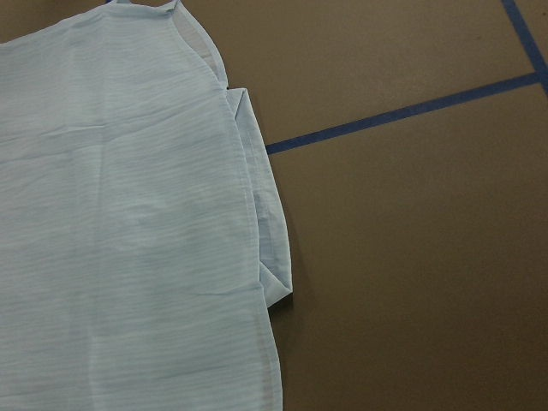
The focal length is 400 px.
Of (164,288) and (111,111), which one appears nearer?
(164,288)

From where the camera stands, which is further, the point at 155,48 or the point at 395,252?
the point at 155,48

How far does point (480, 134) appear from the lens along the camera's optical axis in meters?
0.31

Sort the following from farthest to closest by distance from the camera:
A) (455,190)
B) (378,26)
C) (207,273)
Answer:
(378,26), (207,273), (455,190)

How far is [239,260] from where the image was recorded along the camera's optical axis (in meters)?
0.32

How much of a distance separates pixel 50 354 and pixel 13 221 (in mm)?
147

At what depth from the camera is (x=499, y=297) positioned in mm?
273

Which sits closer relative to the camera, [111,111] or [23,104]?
[111,111]

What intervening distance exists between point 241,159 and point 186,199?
62mm

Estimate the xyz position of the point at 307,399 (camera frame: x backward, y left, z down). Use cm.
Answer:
(-28.3, -2.3, 14.0)

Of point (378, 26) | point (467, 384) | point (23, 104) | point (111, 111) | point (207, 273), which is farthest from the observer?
point (23, 104)

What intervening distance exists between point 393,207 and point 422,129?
0.236ft

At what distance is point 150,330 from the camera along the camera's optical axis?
32.8 centimetres

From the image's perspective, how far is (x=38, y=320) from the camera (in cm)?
35.7

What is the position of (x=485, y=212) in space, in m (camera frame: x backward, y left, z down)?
(-0.294, -0.156, 0.006)

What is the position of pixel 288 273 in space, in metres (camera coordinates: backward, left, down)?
(-0.312, -0.011, 0.055)

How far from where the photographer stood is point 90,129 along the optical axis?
41.8 centimetres

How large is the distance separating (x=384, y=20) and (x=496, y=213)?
20.6 cm

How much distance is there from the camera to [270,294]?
0.31 m

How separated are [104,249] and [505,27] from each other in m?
0.40

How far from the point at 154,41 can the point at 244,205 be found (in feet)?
0.77

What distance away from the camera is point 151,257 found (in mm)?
349

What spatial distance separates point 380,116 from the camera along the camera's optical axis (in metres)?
0.34
